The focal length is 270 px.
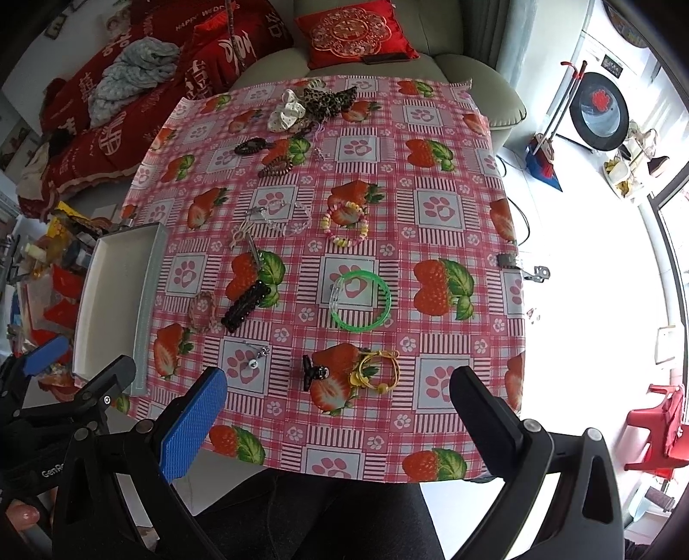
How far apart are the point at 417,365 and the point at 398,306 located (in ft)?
0.248

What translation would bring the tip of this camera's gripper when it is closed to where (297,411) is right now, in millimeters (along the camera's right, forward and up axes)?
(-50, 167, -105)

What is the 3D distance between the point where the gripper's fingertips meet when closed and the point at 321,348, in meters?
0.190

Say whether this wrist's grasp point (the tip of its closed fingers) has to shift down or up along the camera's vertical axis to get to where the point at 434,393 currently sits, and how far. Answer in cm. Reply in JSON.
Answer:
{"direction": "down", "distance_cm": 8.2}

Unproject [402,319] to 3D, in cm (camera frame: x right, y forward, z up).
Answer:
(7.9, 31.6, -3.1)

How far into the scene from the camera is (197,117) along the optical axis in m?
0.507

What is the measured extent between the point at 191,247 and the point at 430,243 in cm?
36.6

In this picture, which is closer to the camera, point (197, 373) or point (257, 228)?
point (197, 373)

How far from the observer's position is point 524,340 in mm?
291

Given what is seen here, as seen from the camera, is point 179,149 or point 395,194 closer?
point 395,194

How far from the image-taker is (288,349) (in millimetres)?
320

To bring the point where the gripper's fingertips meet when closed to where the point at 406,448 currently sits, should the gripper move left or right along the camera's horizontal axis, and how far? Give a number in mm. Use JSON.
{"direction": "right", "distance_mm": 81}

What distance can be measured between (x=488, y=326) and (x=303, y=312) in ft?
0.788

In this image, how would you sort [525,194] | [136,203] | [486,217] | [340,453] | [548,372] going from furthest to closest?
[525,194]
[548,372]
[136,203]
[486,217]
[340,453]

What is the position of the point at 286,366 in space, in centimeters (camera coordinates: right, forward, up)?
(-6.3, 31.4, -8.9)

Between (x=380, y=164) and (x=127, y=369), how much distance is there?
0.422 m

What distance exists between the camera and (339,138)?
41.8 centimetres

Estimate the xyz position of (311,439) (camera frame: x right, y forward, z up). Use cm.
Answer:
(-3.2, 28.4, -17.5)

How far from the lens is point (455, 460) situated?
255 millimetres

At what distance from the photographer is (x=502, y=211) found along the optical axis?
1.143 ft

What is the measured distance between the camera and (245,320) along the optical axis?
334mm

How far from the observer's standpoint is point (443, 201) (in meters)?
0.359

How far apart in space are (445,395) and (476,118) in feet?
1.780

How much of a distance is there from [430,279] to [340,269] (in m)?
0.118

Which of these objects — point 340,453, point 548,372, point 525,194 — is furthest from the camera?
point 525,194

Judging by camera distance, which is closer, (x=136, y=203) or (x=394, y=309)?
(x=394, y=309)

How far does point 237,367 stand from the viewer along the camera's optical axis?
0.319 m
